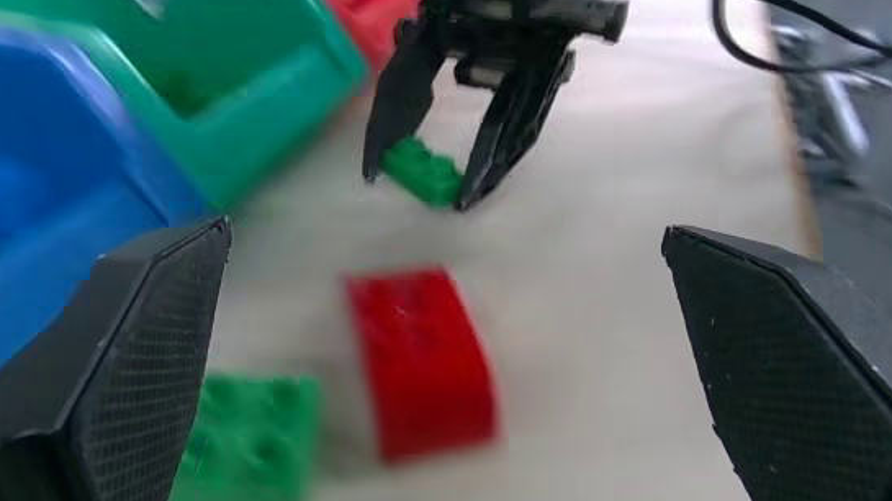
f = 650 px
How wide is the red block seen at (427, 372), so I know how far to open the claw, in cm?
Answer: approx. 3 centimeters
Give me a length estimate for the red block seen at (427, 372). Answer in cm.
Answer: approx. 5 centimeters
